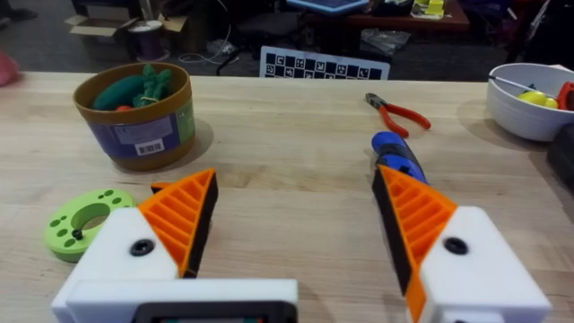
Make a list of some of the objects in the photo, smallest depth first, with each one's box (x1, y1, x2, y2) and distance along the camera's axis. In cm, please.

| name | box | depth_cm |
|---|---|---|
| green ring | [44, 188, 136, 263] | 35.2 |
| brown plastic bucket | [74, 63, 195, 170] | 40.0 |
| green toy vegetable | [133, 65, 171, 108] | 43.3 |
| green toy vegetable | [91, 75, 144, 111] | 44.3 |
| white bowl | [487, 63, 574, 142] | 44.6 |
| red-handled pliers | [365, 93, 431, 138] | 53.8 |
| black and white checkerboard | [259, 47, 390, 80] | 162.7 |
| cardboard box | [65, 5, 138, 61] | 301.7 |
| cable spool | [128, 21, 170, 61] | 305.3 |
| cardboard box | [158, 14, 209, 53] | 310.4 |

